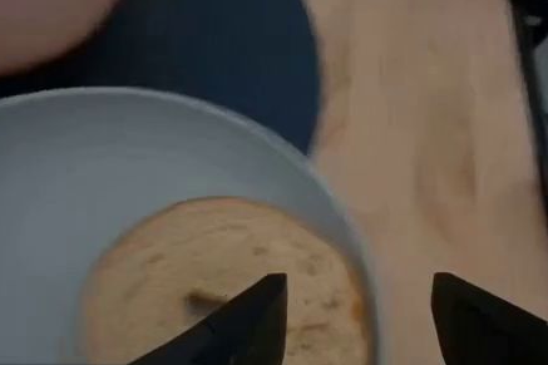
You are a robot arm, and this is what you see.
Can you tell how far the plate near (58,163) is from the camera in millimetres? Return JSON.

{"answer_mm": 172}

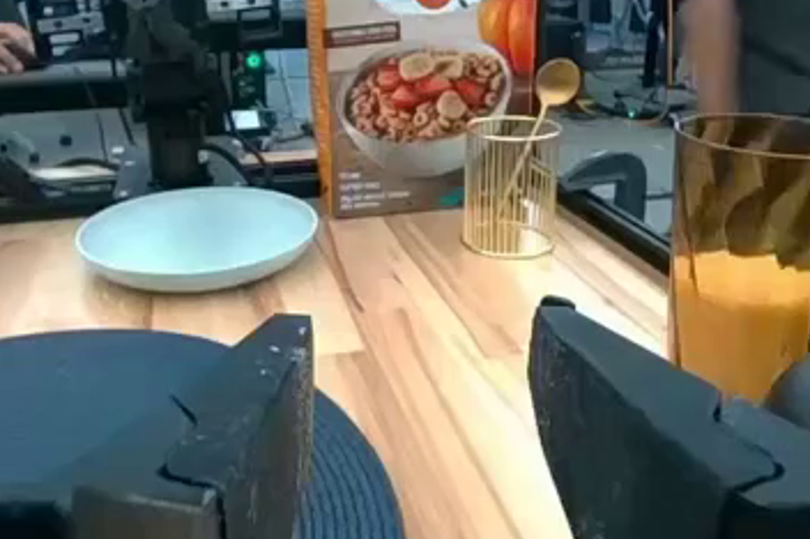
Can you tell how far the amber tumbler near (772,171) is from the camera in millimetres? Return JSON.

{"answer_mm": 335}

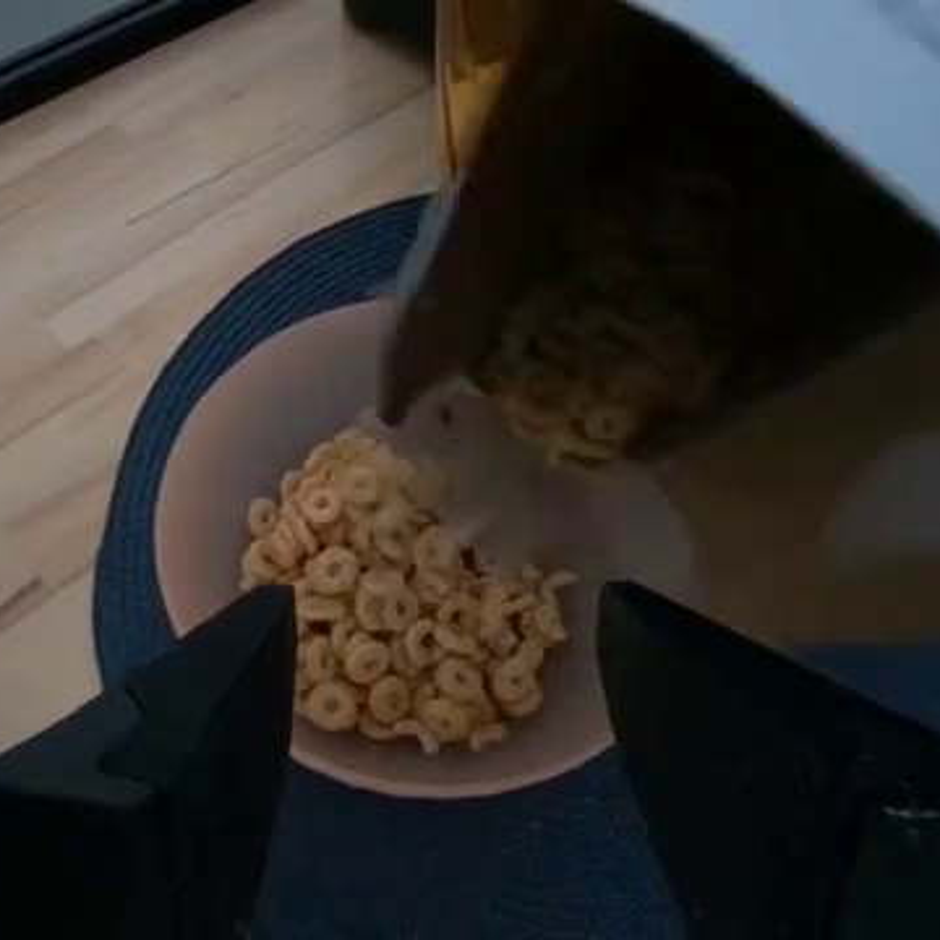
Can you tell how far the pink bowl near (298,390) is from the camera in millimetres? Return JSON.

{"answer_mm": 308}

